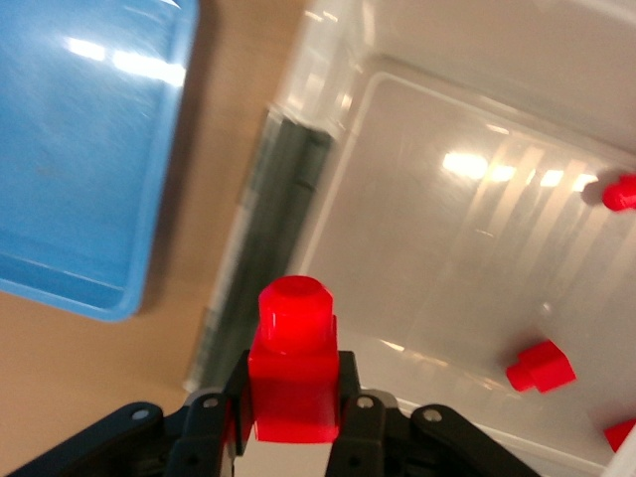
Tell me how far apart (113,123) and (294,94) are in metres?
0.251

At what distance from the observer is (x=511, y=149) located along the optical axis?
0.350 metres

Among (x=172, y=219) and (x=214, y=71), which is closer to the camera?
(x=214, y=71)

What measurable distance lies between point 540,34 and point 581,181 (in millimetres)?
138

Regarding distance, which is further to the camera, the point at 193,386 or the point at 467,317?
the point at 467,317

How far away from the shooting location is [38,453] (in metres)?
0.464

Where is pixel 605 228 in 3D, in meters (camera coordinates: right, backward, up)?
(0.274, -0.367, 0.014)

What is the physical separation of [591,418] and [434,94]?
39.4 cm

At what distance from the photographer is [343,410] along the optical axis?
0.398 ft

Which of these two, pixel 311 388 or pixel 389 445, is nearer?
pixel 389 445

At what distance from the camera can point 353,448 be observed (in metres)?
0.089

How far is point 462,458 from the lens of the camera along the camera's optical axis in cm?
9.2

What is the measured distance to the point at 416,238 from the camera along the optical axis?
376 millimetres

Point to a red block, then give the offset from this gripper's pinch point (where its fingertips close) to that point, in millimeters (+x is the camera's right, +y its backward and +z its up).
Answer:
(293, 358), offset (1, 33, 23)

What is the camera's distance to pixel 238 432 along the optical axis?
125 mm

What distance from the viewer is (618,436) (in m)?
0.427

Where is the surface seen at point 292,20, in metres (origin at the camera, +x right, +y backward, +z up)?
(-0.025, -0.333, 0.193)

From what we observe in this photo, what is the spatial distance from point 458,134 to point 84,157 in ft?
1.163
